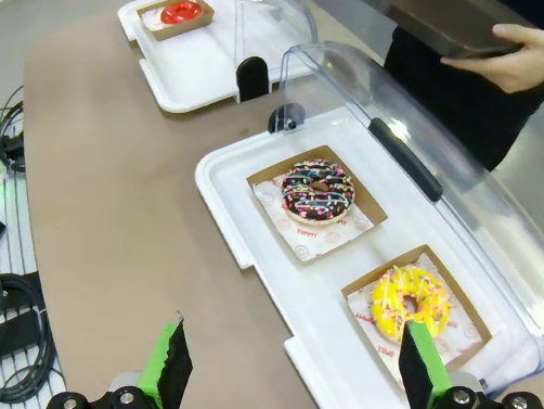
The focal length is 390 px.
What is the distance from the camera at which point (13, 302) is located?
22.44 inches

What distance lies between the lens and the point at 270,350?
0.417 m

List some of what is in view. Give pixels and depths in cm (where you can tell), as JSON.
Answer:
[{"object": "white tray", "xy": [313, 312], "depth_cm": 43.2}, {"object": "dark tray", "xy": [416, 3]}, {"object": "yellow donut", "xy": [410, 301], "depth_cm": 41.7}, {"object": "raised clear lid", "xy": [481, 226]}, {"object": "sprinkled chocolate donut", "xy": [318, 190], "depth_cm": 49.0}]

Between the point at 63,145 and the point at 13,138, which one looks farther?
the point at 13,138

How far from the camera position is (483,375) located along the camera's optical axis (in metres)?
0.370

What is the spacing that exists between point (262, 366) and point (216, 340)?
0.061 m

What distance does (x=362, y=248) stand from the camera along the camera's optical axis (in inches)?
18.92

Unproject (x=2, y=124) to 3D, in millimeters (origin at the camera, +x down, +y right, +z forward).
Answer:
(-201, -652, 780)

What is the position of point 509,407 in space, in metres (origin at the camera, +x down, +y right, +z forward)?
(0.056, 0.067, 0.085)

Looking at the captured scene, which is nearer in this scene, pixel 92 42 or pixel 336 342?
pixel 336 342

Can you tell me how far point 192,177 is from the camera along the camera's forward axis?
0.553 m

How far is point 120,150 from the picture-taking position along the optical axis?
584 millimetres

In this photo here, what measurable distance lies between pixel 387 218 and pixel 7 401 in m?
0.663

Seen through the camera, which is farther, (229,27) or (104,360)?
(229,27)

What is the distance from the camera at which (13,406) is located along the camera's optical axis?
0.478 m

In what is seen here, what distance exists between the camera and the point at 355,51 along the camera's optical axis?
17.67 inches

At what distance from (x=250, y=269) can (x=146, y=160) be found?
24.1 cm

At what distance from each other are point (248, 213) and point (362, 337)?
0.694 feet
